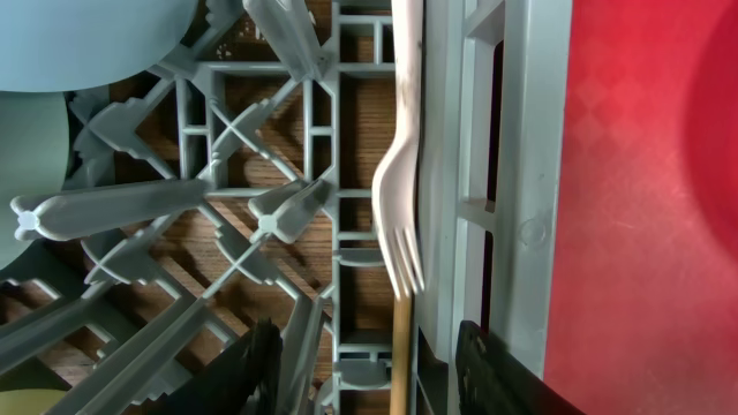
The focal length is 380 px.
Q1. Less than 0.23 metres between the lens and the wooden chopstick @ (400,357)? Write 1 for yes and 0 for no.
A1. 1

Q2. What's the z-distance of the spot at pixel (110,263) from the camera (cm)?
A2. Maybe 14.7 centimetres.

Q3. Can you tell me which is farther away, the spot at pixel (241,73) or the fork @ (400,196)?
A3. I think the spot at pixel (241,73).

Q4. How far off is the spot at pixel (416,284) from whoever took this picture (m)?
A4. Maybe 0.151 metres.

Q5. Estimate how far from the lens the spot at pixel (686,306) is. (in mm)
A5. About 191 millimetres from the camera.

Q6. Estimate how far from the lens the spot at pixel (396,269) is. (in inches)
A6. Looks like 5.7 inches.

